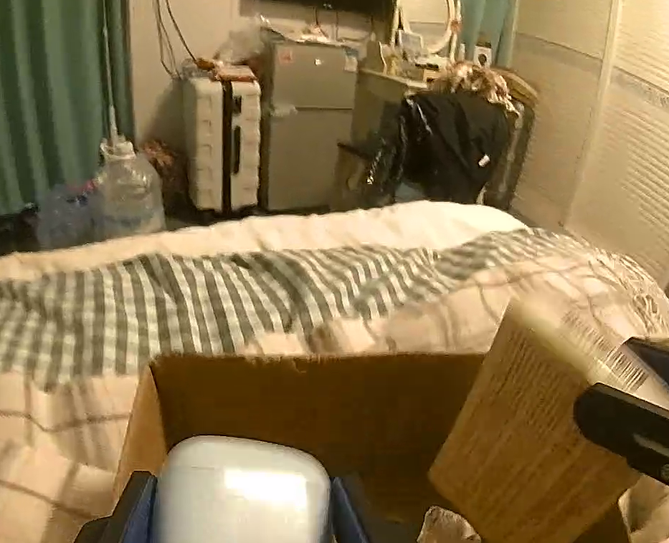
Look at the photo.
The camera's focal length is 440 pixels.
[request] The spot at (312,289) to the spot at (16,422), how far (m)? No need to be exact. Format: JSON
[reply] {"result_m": 0.26}
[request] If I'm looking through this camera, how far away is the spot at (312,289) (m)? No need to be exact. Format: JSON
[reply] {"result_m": 0.39}
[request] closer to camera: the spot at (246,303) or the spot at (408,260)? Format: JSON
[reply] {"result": "spot at (246,303)"}
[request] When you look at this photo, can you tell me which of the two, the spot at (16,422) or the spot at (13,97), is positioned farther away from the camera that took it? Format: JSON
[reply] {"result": "spot at (13,97)"}
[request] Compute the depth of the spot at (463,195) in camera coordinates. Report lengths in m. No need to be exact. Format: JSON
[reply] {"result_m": 1.40}
